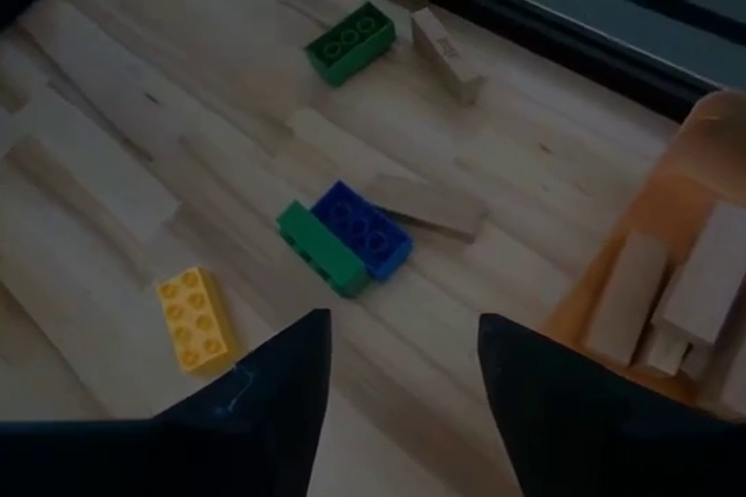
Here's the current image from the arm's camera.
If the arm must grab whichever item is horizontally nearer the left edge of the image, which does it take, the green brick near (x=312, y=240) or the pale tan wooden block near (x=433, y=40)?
The green brick
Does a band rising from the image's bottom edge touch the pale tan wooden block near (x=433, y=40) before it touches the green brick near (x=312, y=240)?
No
